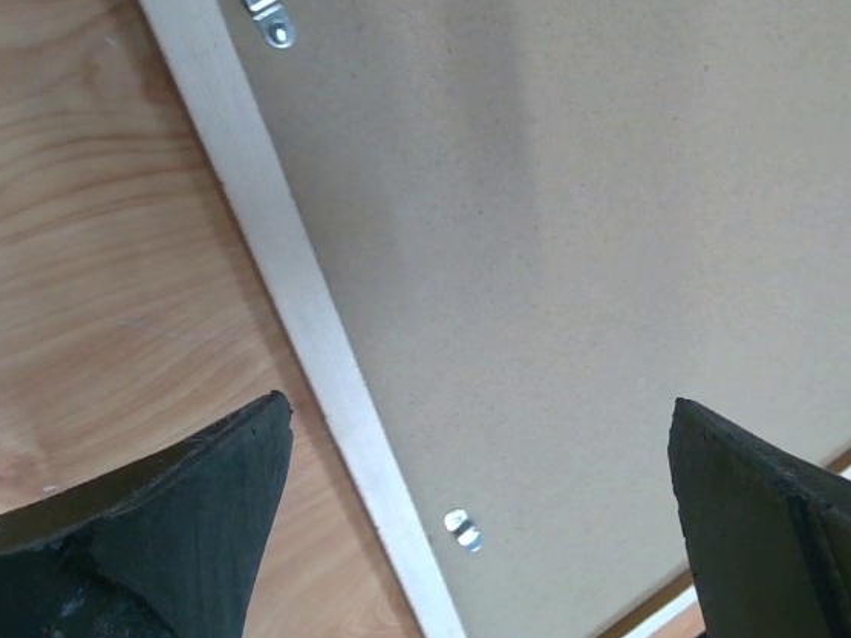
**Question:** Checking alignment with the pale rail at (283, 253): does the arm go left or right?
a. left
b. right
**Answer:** a

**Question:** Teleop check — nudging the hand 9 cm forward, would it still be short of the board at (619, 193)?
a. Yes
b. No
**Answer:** a

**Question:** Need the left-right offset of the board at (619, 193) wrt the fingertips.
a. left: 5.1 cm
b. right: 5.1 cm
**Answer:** b

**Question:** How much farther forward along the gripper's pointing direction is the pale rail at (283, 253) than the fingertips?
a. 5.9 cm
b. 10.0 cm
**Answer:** a

